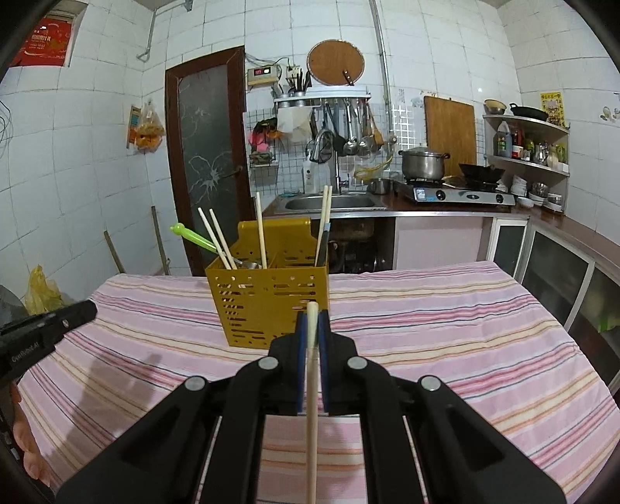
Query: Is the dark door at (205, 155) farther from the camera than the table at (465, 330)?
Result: Yep
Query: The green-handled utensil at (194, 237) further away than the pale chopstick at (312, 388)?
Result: Yep
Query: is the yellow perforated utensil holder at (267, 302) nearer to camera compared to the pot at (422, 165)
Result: Yep
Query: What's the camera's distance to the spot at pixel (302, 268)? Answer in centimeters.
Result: 26.4cm
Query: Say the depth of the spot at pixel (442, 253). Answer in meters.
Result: 1.115m
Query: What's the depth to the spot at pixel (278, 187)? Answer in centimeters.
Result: 152.1cm
